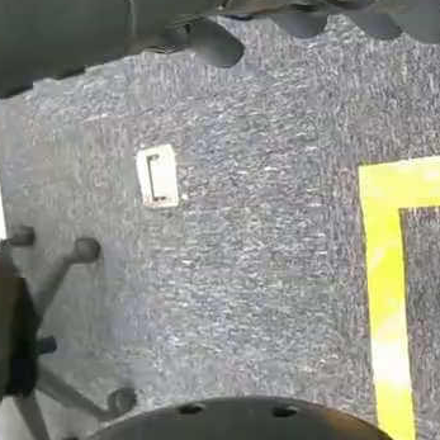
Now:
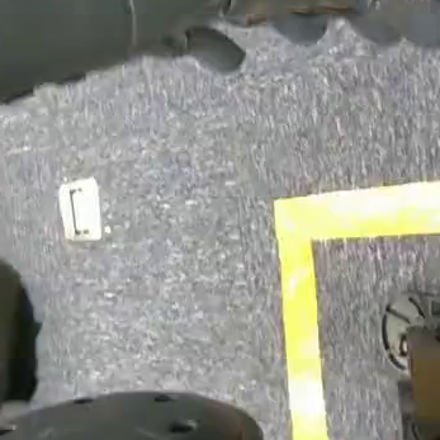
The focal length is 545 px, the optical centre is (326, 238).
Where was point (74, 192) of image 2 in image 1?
[151, 158]
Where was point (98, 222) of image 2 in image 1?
[175, 189]
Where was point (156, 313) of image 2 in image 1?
[234, 282]
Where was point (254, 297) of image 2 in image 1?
[336, 267]
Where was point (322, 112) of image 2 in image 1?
[413, 68]
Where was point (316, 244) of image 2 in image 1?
[404, 212]
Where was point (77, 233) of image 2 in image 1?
[155, 200]
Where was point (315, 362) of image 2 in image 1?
[401, 337]
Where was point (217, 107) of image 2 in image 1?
[297, 66]
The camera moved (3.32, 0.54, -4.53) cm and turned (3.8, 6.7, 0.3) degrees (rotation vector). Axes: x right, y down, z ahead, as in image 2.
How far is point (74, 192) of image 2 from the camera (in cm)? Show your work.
Same point in image 1: (151, 158)
Lens distortion: small
With the camera's turn undone = (151, 158) rotated by (-3.8, -6.7, -0.3) degrees = (79, 193)
Disparity in x = 79 - 74 = 5 px, too small to triangulate
Depth ~ 106.8 cm
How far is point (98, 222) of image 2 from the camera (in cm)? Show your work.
Same point in image 1: (175, 189)
Lens distortion: small
With the camera's turn undone = (175, 189) rotated by (-3.8, -6.7, -0.3) degrees = (104, 225)
Disparity in x = 104 - 98 = 6 px, too small to triangulate
Depth ~ 102.9 cm
